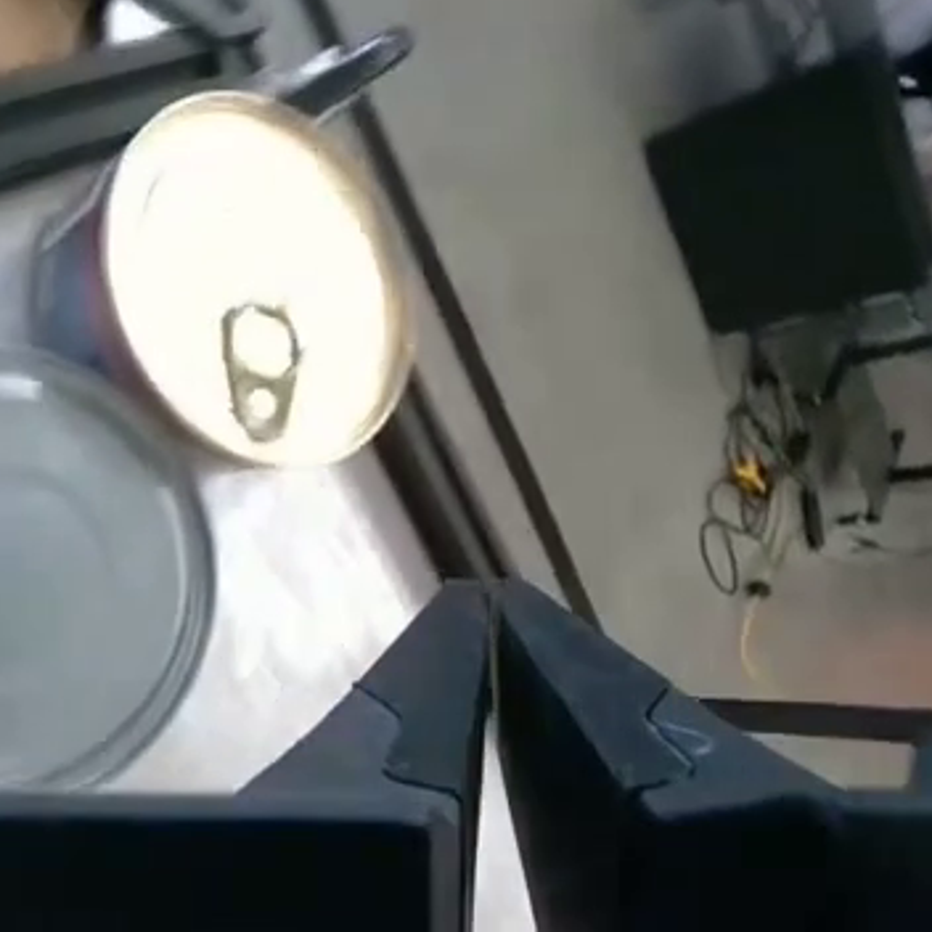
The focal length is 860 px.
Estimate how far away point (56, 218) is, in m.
0.204
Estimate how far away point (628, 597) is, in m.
1.989
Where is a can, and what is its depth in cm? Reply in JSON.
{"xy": [223, 271], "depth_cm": 18.9}
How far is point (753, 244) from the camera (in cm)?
234.6
